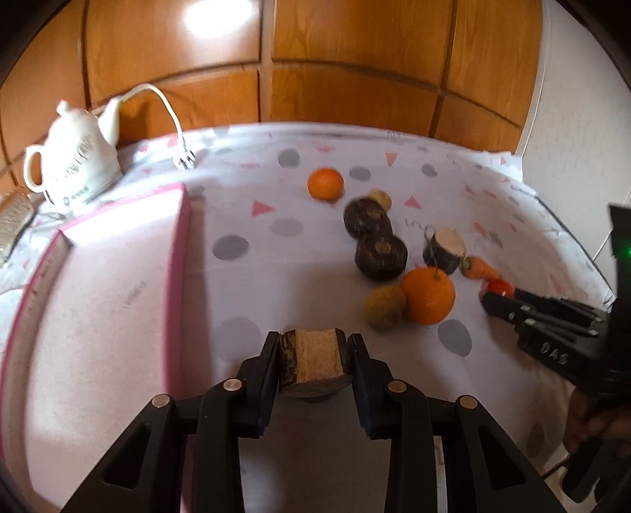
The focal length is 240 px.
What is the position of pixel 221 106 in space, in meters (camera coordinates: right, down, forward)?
(-0.175, -0.318, 0.355)

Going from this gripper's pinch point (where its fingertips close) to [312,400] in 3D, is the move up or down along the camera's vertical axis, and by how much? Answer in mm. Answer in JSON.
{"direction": "down", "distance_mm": 31}

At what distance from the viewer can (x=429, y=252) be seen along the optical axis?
0.640 feet

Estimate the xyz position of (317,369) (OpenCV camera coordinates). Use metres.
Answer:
(0.002, 0.039, 0.093)

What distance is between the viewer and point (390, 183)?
1.004 feet

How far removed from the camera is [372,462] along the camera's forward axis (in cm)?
9.3

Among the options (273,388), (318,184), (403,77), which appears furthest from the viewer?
(403,77)

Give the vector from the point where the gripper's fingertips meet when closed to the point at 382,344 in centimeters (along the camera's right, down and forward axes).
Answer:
(4.3, 0.9, 1.2)

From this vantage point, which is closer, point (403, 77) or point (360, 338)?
point (360, 338)

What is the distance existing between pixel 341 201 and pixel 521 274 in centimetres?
23.4

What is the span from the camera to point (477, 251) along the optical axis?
22.3 cm

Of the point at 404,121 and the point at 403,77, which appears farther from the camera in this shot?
the point at 404,121

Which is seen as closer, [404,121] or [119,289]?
[119,289]

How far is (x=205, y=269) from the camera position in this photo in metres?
0.172

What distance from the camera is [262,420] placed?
0.069m

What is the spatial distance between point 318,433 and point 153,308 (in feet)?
0.438

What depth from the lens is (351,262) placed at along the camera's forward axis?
0.632 ft

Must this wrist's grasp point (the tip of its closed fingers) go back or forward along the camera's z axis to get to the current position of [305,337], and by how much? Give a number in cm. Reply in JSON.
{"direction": "back", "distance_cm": 2.8}

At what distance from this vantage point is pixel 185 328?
0.137 meters

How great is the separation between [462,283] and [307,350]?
0.165m

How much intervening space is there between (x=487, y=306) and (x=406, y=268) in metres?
0.081

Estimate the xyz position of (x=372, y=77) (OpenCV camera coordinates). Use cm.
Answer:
(11.9, -39.5, 35.7)

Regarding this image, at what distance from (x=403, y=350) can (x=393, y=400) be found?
0.076 meters

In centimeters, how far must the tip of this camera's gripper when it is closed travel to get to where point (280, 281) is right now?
5.6

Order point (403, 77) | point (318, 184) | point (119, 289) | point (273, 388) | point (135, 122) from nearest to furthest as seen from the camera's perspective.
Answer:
point (273, 388) < point (119, 289) < point (318, 184) < point (135, 122) < point (403, 77)

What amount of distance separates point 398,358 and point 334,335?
0.195 ft

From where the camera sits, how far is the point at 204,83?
310 mm
